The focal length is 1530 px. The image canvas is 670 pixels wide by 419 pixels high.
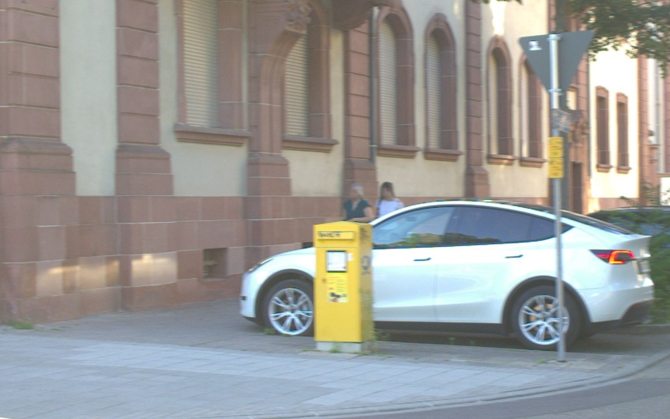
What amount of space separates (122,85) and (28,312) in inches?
143

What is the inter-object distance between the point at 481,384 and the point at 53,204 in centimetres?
654

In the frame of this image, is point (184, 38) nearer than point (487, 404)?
No

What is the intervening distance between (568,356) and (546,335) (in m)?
0.70

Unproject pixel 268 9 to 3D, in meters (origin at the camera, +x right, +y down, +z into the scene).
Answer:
(-1.01, -3.03, 23.28)

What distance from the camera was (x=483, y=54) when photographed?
3329 cm

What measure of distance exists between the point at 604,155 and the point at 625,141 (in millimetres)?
2787

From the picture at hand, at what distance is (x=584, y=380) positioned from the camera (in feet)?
44.0

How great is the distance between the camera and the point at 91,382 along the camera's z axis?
12.9 m

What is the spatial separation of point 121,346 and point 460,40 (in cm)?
1832

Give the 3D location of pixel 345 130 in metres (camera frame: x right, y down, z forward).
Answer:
(0.18, -1.35, 26.37)

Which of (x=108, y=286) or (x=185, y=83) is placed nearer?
(x=108, y=286)

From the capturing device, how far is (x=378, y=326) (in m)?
15.5

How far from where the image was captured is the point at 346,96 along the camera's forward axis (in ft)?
86.7

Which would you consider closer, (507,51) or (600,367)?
(600,367)

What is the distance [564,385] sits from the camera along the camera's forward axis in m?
13.1

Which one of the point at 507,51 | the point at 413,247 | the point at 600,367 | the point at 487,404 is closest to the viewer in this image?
the point at 487,404

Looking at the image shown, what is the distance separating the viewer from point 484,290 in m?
16.4

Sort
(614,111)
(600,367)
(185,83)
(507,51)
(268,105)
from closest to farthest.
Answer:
1. (600,367)
2. (185,83)
3. (268,105)
4. (507,51)
5. (614,111)

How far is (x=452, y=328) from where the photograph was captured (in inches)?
659

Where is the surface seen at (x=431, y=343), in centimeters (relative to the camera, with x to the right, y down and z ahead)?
(103, 143, 1641)

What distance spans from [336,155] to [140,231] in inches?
274

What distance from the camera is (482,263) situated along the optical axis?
16437mm
